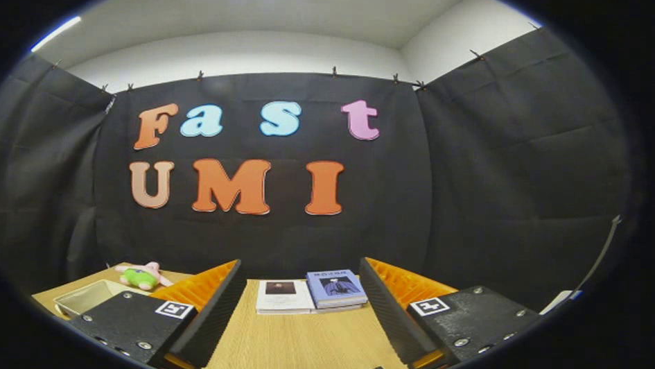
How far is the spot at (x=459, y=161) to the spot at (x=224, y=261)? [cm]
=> 124.3
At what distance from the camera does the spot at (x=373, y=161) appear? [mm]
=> 1091
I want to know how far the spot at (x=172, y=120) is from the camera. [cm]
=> 92.9
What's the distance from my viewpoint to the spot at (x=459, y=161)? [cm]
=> 99.2
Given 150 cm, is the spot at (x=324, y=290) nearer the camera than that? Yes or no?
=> yes
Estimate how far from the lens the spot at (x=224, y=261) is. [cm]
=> 89.6
